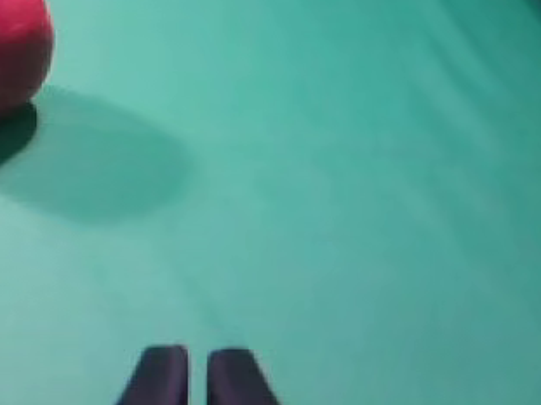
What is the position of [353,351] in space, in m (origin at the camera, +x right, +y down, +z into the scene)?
(0.029, 0.052, 0.306)

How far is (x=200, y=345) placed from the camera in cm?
29.8

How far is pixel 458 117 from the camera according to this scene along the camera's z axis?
0.429m

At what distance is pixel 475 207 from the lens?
1.238 ft

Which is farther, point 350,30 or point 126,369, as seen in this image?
point 350,30

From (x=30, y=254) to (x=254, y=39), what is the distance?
0.652 feet

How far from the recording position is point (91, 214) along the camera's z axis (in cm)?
34.0

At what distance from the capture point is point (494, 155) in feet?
1.340

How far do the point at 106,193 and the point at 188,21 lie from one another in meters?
0.154

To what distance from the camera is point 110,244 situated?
32.9 centimetres

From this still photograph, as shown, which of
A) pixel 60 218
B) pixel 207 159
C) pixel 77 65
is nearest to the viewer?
pixel 60 218

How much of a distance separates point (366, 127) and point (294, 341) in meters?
0.141

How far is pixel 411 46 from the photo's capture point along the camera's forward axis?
479 millimetres

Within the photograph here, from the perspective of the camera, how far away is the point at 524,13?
525mm

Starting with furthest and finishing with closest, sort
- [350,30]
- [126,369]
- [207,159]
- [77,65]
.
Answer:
[350,30] → [77,65] → [207,159] → [126,369]

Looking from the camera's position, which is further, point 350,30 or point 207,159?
point 350,30

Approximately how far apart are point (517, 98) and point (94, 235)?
23.6 cm

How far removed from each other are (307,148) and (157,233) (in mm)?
92

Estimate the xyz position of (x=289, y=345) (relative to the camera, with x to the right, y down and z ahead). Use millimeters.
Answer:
(6, 50, 304)

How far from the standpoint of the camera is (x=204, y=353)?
0.969 feet

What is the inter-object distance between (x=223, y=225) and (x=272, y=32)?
0.539 feet

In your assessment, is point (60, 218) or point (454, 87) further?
point (454, 87)

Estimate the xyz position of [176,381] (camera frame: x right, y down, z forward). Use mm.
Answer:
(-11, 22, 104)
